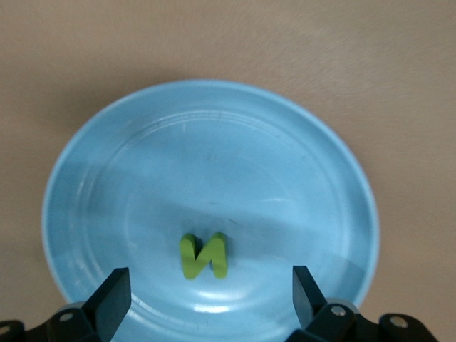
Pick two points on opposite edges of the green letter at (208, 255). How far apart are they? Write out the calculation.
Physical size ≈ 2.9 cm
Edges: (181, 257), (225, 255)
Apparent size = √((225 - 181)² + (257 - 255)²) = 44 px
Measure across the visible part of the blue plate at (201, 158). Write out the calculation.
Physical size ≈ 18.8 cm
Edges: (43, 210), (375, 210)
Apparent size = 375 - 43 = 332 px
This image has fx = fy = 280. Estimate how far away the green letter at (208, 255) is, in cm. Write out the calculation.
Distance from the camera = focal length · physical size / apparent size = 280 · 2.9 / 44 = 18.5 cm
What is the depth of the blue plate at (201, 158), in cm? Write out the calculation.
Distance from the camera = focal length · physical size / apparent size = 280 · 18.8 / 332 = 15.9 cm
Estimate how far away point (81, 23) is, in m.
0.15
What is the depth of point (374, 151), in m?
0.17
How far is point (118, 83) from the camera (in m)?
0.16
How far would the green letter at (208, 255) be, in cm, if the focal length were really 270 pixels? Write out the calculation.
Distance from the camera = focal length · physical size / apparent size = 270 · 2.9 / 44 = 17.8 cm
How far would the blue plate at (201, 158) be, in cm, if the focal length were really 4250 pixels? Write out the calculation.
Distance from the camera = focal length · physical size / apparent size = 4250 · 18.8 / 332 = 240.7 cm
